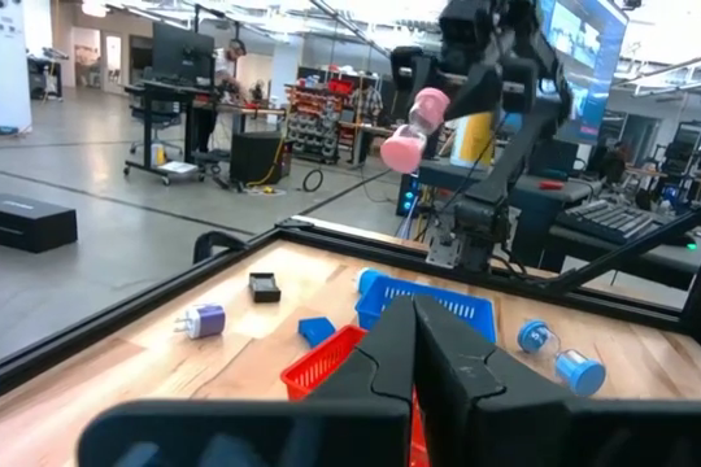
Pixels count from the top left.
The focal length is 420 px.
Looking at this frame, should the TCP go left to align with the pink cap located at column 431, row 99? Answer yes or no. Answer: no
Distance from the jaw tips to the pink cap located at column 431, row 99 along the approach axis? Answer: approximately 40.2 centimetres
